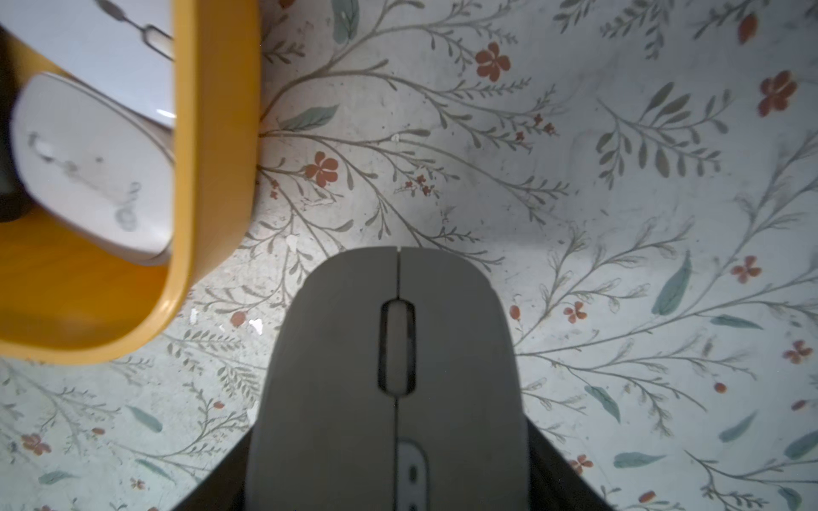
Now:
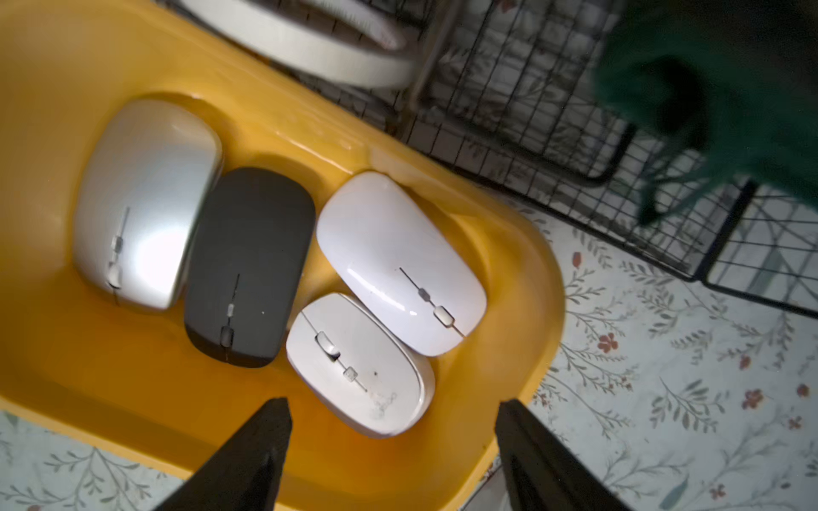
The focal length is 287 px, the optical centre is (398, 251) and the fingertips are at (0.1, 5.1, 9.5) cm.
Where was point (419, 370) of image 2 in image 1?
[165, 145]
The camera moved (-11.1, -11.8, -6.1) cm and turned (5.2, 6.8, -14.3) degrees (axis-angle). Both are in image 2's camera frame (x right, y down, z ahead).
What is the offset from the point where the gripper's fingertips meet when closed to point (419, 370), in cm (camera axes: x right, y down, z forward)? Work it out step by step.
In image 1: (165, 145)
Lens distortion: small
With the camera's turn undone = (165, 145) rotated by (-5.2, -6.8, 14.3) degrees = (148, 103)
Parallax in x = 148 − 419 = -271 px
Pixels from centre = 148 − 398 = -250 px
Depth = (focal length × move right − pixels from centre × move ahead) / parallax = (287 × (-11.1) − (-250) × (-6.1)) / (-271) = (-3185.7 − 1525) / (-271) = -4710.7 / (-271) = 17.4 cm
Right of the camera ≈ 1.2 cm
Down from the camera ≈ 6.8 cm
From the fingertips = (right, down, depth) − fingertips = (1.2, 6.8, 17.4) − (0.1, 5.1, 9.5) = (1.1, 1.7, 7.9) cm
Between the fingers? no
